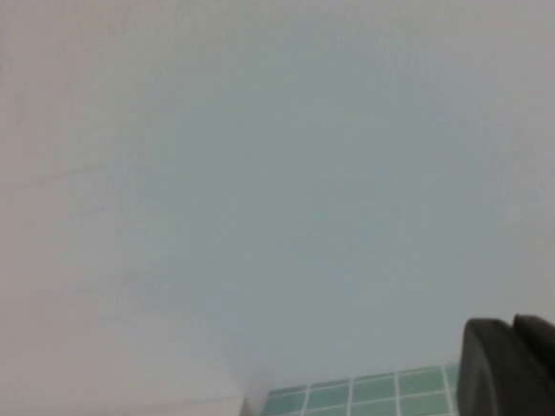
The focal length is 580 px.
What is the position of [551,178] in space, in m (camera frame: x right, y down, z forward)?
(0.248, -0.027, 0.529)

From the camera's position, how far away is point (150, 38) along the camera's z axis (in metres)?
0.54

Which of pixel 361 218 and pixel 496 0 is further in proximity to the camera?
pixel 361 218

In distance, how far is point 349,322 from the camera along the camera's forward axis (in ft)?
2.00

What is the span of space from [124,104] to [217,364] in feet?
0.98

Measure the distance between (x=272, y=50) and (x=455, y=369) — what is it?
0.36 meters

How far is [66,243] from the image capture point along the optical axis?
629 millimetres

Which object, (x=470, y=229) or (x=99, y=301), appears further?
(x=99, y=301)

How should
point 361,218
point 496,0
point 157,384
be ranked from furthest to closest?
point 157,384 → point 361,218 → point 496,0

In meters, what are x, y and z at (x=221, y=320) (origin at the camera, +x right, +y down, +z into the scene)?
(-0.060, 0.123, 0.634)

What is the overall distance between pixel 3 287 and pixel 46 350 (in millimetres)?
88

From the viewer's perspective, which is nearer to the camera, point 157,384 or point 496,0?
point 496,0

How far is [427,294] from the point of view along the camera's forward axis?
58.7 centimetres

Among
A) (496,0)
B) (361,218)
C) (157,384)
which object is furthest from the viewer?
(157,384)

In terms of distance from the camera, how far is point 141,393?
0.68 metres

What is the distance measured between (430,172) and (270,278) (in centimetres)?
19.5

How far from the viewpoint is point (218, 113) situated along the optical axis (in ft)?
1.82

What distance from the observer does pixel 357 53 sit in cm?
51.7

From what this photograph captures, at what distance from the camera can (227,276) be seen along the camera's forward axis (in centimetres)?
61.4

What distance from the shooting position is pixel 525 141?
522mm

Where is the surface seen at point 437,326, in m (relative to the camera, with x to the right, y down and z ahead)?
(0.164, 0.122, 0.598)

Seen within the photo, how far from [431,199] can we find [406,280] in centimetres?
8.9

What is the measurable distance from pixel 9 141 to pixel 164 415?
0.34 metres
